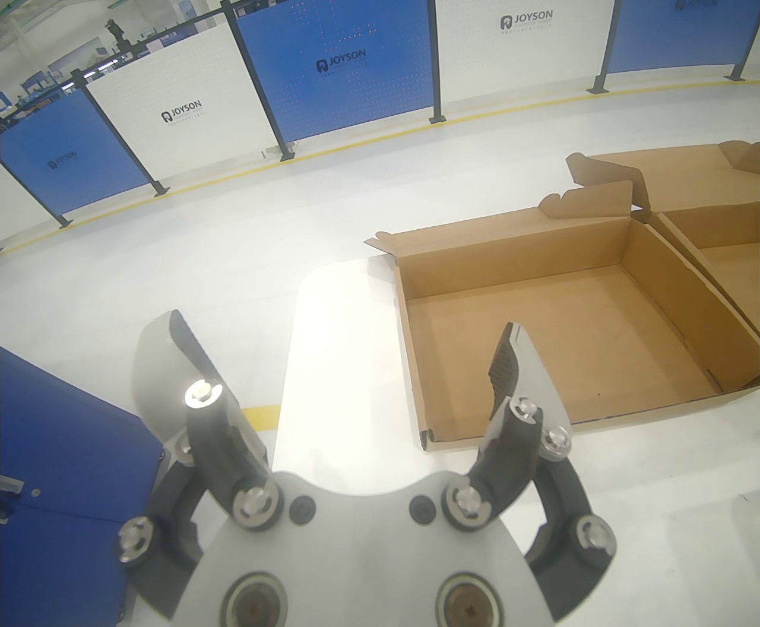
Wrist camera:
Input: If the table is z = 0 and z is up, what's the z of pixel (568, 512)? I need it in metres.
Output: 0.229 meters
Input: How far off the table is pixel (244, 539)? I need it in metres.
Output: 0.255 meters
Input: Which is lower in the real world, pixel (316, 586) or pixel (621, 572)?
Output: Pixel (621, 572)
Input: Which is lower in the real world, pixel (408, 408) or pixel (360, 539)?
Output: Pixel (408, 408)
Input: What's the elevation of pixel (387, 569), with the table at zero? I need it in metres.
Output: 0.252 meters
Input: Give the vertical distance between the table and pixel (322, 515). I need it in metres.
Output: 0.253 meters
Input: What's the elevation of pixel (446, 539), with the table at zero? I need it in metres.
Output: 0.248 meters
